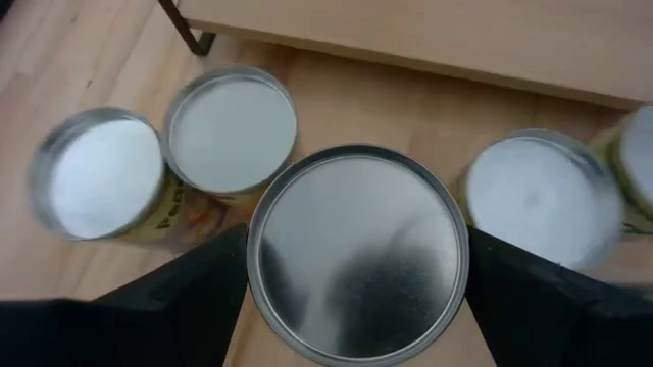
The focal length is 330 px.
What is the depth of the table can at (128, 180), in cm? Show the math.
Physical size ≈ 6.0 cm
Opposite edges: (122, 240), (135, 115)
Size in the image = sqrt((135 - 122)^2 + (240 - 115)^2) = 126 px
Depth = focal length * physical size / size in the image = 330 * 6.0 / 126 = 15.7 cm
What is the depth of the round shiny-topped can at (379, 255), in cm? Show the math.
Physical size ≈ 6.3 cm
Opposite edges: (247, 255), (468, 255)
Size in the image = 468 - 247 = 221 px
Depth = focal length * physical size / size in the image = 330 * 6.3 / 221 = 9.4 cm
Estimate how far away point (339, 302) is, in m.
0.09
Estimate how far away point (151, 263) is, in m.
0.23
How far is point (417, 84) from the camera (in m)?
0.26
